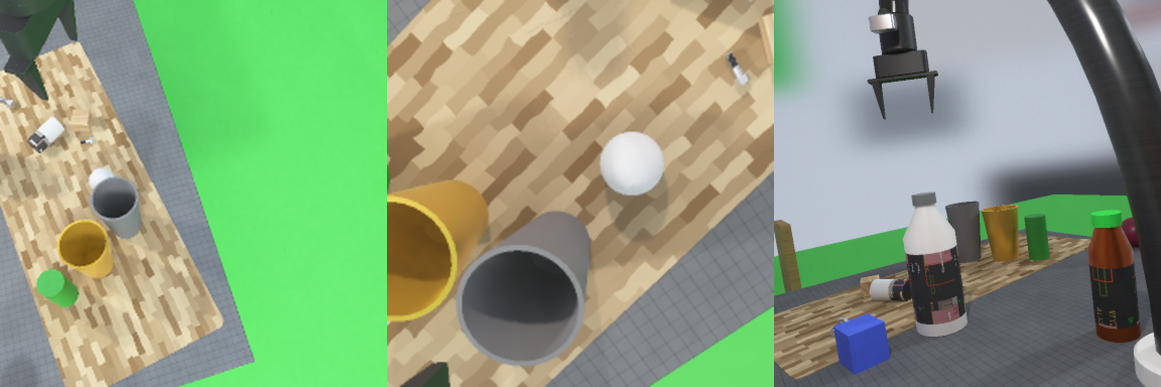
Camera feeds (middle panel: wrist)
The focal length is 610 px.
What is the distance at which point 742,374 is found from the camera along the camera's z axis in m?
1.151

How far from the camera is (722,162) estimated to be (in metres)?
0.420

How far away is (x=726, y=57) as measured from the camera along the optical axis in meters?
0.404

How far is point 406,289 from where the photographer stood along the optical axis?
0.394 m

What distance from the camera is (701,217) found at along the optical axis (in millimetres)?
430

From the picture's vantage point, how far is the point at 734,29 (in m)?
0.399

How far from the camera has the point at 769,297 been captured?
43.7cm
